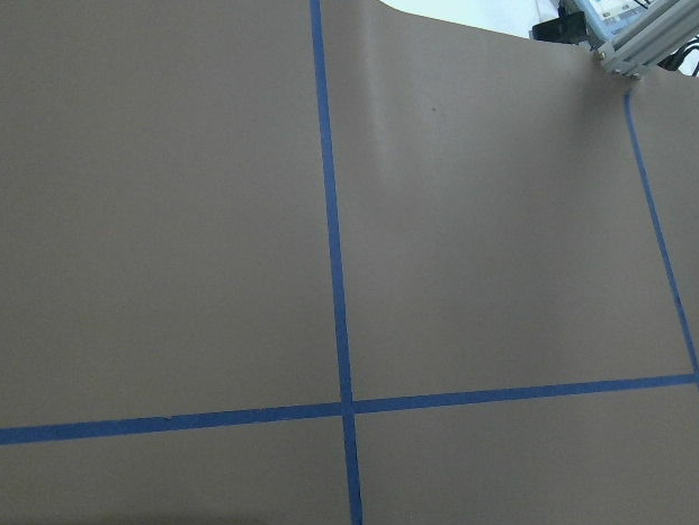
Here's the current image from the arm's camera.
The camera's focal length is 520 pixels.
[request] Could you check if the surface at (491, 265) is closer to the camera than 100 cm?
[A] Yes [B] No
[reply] [A] Yes
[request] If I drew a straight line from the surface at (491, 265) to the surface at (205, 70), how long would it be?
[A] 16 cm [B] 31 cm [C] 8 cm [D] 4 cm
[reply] [B] 31 cm
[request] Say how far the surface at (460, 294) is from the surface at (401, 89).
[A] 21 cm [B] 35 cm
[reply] [A] 21 cm
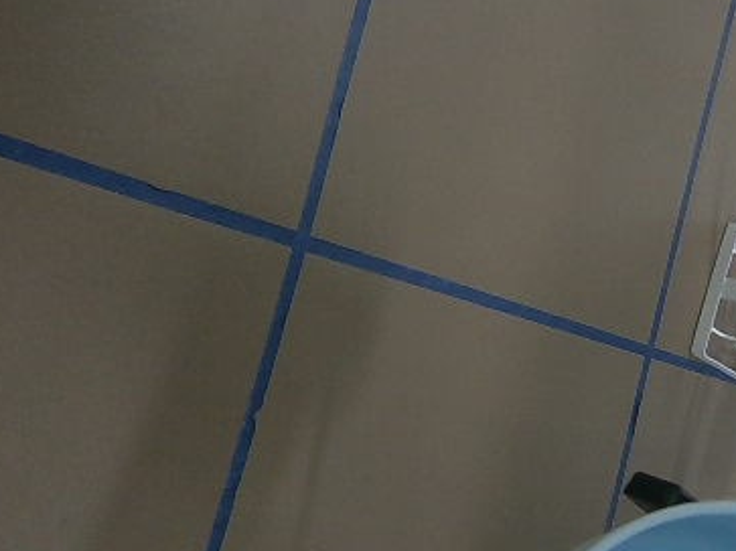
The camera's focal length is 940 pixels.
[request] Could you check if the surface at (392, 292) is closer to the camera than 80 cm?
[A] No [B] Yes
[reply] [B] Yes
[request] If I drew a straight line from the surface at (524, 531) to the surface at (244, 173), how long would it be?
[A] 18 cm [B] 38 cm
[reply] [B] 38 cm
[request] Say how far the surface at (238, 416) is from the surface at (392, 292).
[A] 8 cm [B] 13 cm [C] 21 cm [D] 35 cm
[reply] [B] 13 cm
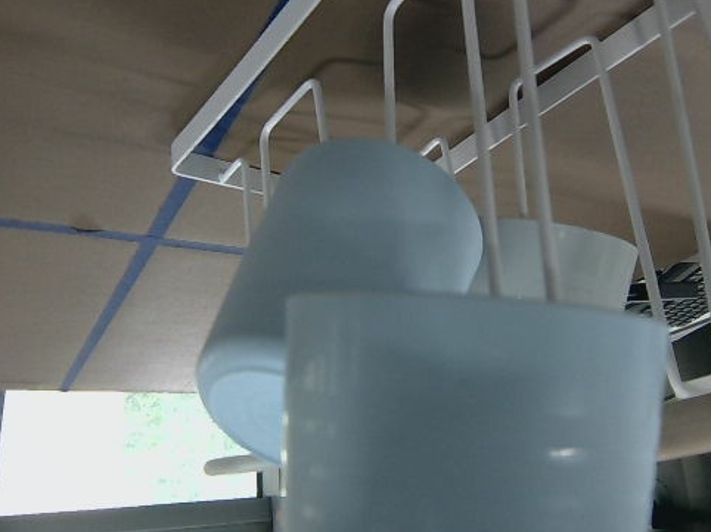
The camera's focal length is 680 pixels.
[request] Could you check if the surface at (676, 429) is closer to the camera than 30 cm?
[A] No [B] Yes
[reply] [B] Yes
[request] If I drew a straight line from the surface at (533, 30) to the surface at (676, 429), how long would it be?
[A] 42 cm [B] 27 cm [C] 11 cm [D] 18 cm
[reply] [D] 18 cm
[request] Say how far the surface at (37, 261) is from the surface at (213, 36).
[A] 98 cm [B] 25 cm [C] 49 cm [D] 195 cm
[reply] [B] 25 cm
